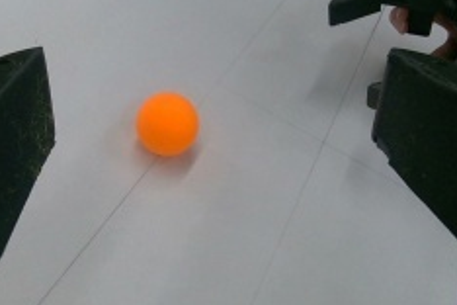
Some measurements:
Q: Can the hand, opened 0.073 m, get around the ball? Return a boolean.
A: True
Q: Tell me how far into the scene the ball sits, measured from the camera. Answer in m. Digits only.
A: 0.255
